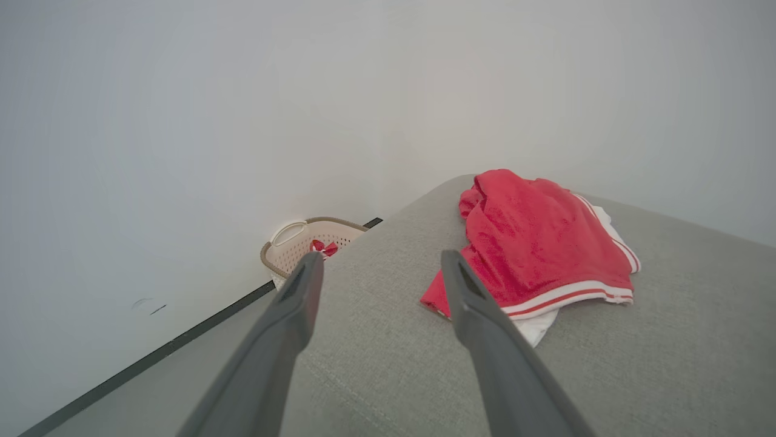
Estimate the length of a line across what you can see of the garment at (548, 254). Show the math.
Actual size ≈ 16.6 cm
Endpoints: (490, 170), (580, 300)
Size in pixels = sqrt((580 - 490)^2 + (300 - 170)^2) = 158 px
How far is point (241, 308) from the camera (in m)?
0.843
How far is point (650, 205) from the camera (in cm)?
58.2
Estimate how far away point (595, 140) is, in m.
0.591
